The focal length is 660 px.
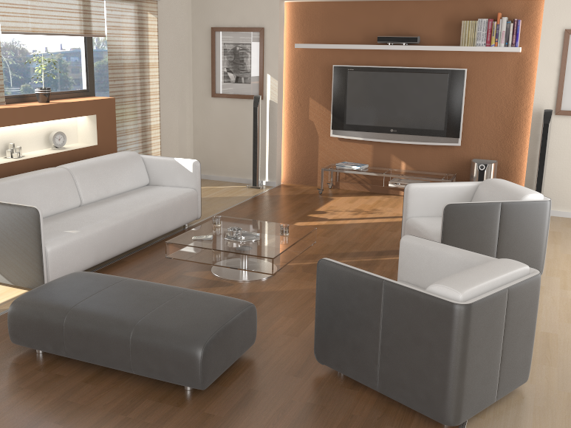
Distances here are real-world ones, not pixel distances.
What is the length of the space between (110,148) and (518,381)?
5.00 m

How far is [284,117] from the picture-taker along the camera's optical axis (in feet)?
27.9

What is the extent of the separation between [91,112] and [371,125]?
10.9ft

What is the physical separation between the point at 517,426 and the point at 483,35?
5134mm

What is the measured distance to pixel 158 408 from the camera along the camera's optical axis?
326 centimetres

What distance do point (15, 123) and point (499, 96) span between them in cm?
513

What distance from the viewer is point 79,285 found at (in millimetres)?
3916

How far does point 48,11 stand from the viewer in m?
6.05

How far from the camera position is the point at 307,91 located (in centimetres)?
830

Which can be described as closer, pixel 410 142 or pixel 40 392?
pixel 40 392

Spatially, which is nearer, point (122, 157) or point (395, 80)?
point (122, 157)

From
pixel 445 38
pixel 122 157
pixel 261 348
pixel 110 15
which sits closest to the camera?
pixel 261 348

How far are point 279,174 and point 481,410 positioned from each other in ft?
18.5

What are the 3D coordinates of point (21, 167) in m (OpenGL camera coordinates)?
(-2.38, 0.42, -5.86)

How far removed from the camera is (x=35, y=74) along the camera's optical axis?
6.36 metres

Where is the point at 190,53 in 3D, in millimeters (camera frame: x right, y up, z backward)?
(-1234, 2096, -8503)

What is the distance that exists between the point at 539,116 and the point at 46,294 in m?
5.51

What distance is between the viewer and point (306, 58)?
8.21 m

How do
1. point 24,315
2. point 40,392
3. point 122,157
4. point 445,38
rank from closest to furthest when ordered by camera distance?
point 40,392 → point 24,315 → point 122,157 → point 445,38

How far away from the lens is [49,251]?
461 centimetres

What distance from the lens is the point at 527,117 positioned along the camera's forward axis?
738 cm

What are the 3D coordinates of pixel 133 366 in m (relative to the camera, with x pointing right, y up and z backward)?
(-0.80, -0.80, -3.43)

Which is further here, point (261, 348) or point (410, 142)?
point (410, 142)
